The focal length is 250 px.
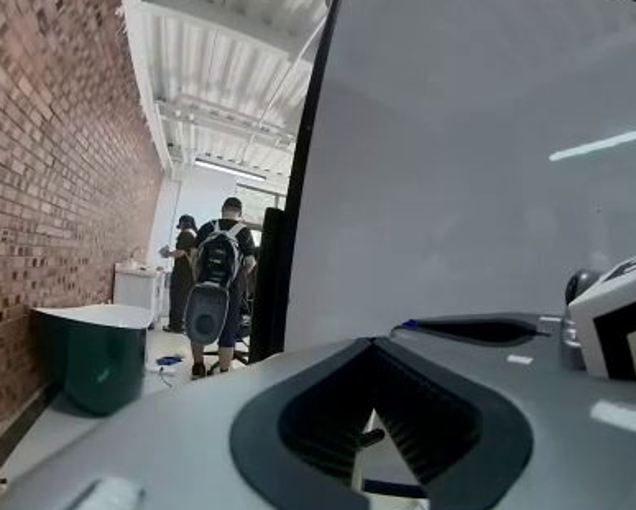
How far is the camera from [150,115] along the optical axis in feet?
7.721

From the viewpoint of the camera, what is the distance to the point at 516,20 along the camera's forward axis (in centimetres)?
19.4

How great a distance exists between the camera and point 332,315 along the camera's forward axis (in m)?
0.274

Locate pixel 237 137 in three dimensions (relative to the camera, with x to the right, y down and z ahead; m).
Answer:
(-1.155, -1.581, 3.188)

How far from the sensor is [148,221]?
11.118ft

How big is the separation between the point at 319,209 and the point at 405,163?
0.376 feet

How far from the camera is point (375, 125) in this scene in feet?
0.908

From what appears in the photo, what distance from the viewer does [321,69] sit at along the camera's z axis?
0.319m

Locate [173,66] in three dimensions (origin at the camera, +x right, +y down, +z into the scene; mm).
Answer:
(-1666, -1948, 2128)

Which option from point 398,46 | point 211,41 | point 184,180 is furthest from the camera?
point 184,180

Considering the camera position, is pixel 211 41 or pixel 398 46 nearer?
pixel 398 46

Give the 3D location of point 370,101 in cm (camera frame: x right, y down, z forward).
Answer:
(6.4, -20.2, 28.3)

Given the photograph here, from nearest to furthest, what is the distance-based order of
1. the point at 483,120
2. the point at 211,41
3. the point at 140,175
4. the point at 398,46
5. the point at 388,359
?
the point at 388,359, the point at 483,120, the point at 398,46, the point at 211,41, the point at 140,175

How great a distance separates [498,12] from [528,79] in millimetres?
163

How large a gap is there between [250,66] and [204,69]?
21.58 inches

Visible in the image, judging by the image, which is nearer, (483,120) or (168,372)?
(483,120)

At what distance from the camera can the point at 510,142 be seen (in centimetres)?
20.5

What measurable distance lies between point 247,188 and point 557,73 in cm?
373.5

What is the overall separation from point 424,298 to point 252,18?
245.5 centimetres

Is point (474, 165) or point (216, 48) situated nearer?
point (474, 165)

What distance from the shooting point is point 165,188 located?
11.494 feet

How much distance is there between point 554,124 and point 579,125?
1.17 inches

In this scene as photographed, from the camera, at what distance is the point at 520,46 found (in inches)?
7.65
